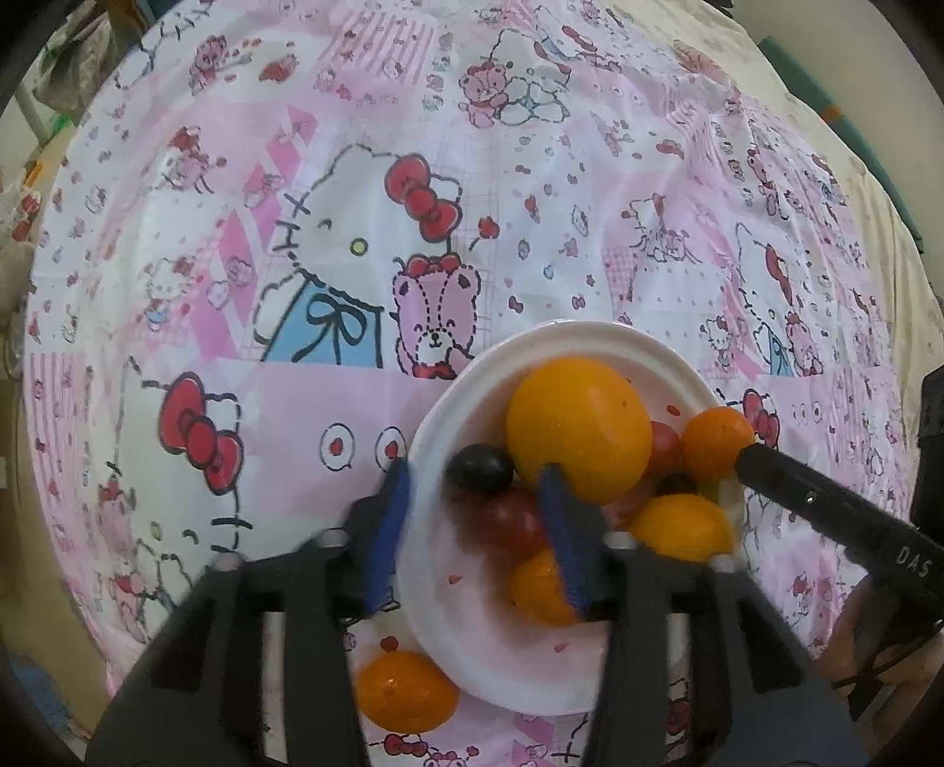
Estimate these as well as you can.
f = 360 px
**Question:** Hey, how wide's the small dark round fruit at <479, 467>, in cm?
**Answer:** About 2.7 cm across.

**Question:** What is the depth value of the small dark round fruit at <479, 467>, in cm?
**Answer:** The camera is 14.0 cm from the small dark round fruit at <479, 467>.

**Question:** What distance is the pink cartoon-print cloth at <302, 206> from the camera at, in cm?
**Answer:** Roughly 15.6 cm.

